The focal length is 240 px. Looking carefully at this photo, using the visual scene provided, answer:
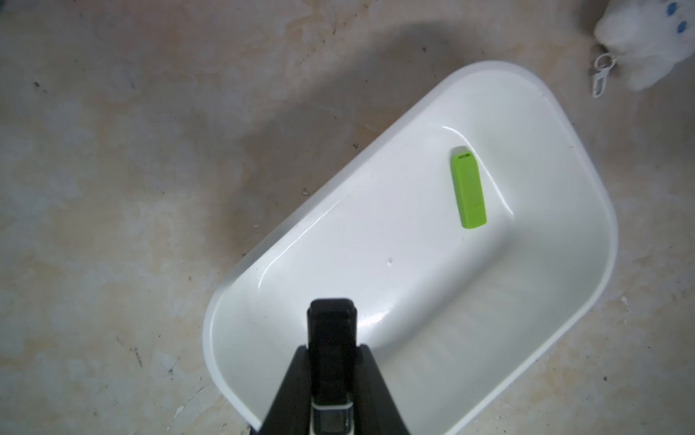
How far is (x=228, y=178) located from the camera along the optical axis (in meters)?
0.186

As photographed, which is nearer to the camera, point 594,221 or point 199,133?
point 594,221

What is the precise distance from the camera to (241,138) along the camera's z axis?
0.605ft

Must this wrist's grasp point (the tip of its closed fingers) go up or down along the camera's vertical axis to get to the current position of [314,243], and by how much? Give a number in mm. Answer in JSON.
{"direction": "up", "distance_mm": 31}

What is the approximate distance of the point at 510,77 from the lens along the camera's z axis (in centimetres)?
13.0

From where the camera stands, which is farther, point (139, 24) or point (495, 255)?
point (495, 255)

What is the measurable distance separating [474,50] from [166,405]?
37.0 cm

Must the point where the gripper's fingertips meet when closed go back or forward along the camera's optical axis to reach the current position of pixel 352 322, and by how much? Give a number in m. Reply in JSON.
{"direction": "back", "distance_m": 0.018}

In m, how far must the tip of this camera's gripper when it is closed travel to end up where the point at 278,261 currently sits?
0.112

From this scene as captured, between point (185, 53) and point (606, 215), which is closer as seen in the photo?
point (606, 215)

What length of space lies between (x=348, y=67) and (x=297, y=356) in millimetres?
187

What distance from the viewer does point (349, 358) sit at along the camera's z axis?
7.7 centimetres

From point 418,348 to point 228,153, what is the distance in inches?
8.45

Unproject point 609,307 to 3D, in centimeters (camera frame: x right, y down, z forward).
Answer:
(26.4, 8.3, 23.8)

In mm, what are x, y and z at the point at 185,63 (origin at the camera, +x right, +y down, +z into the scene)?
(-113, -104, 176)

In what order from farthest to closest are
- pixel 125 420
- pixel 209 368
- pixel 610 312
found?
pixel 610 312
pixel 125 420
pixel 209 368

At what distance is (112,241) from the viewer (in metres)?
0.182

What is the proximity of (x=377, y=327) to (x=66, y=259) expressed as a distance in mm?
244

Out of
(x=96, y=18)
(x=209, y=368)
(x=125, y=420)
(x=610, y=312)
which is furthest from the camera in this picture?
(x=610, y=312)

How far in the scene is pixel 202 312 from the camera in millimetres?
194

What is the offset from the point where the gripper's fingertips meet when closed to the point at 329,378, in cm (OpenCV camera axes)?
(-0.4, -0.5, -2.2)

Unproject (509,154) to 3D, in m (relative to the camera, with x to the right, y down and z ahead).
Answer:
(0.122, -0.043, 0.176)

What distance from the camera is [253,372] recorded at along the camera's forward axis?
152 mm

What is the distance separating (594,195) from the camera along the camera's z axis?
0.469 ft

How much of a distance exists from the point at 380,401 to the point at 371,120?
176mm

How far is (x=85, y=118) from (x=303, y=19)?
17.0cm

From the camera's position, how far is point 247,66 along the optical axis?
181 millimetres
